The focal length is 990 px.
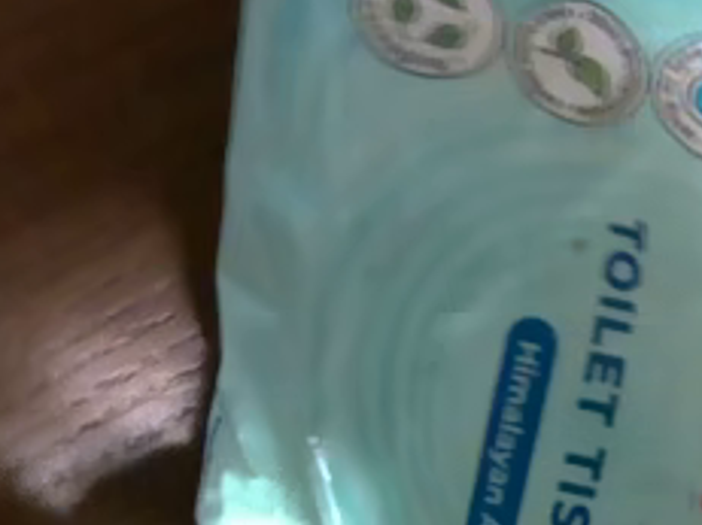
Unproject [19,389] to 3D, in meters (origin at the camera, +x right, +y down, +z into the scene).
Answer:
(-0.039, 0.015, 0.121)

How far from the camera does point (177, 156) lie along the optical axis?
0.118 metres

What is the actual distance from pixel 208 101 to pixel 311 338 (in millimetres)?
39

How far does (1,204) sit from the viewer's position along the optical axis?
4.55 inches

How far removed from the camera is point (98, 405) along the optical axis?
123 millimetres

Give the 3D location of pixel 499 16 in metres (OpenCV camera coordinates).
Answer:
(0.014, -0.023, 0.092)

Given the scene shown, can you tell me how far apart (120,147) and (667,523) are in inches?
2.87

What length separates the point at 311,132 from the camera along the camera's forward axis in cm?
9.1

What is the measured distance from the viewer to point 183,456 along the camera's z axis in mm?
126

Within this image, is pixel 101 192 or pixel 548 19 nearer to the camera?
pixel 548 19

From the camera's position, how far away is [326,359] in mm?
89

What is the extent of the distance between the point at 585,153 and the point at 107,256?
6.0 cm

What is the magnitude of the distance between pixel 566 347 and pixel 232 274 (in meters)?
0.034

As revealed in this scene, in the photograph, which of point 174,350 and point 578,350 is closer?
point 578,350

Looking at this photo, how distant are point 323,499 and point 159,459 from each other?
0.044m

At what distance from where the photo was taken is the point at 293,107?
0.304 ft

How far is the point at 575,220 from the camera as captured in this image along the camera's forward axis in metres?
0.083

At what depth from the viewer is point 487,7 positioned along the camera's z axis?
0.092 m

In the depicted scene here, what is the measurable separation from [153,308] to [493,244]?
5.3cm

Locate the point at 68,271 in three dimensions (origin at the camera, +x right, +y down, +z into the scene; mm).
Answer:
(-32, 1, 119)

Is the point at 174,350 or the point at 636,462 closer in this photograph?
the point at 636,462
